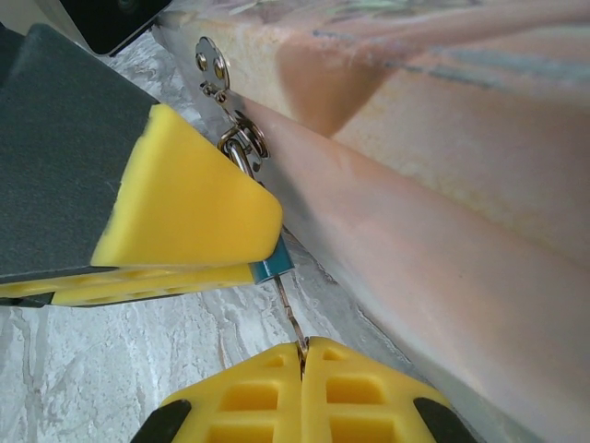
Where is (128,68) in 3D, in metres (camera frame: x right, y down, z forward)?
(-0.232, -0.212, 0.494)

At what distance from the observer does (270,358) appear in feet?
0.27

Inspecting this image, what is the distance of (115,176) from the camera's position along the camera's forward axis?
70 mm

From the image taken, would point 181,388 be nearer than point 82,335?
Yes

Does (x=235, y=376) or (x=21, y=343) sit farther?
(x=21, y=343)

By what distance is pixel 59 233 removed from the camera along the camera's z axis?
6.6 cm

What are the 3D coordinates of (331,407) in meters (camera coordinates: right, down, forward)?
(0.006, 0.032, 0.061)

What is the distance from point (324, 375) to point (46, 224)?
0.199 ft

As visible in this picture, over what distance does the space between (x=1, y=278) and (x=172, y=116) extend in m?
0.04

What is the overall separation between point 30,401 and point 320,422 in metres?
0.28

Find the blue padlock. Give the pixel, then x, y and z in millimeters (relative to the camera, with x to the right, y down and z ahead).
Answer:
(274, 267), at (-6, 11, 90)

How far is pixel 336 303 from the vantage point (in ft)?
0.61

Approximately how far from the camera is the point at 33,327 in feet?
0.93

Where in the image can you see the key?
[289,309]

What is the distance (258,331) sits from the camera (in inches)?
7.72

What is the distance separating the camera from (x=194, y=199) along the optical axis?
0.07 meters

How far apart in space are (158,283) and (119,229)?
1.46 inches

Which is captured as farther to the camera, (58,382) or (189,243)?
(58,382)

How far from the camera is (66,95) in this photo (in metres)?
0.07
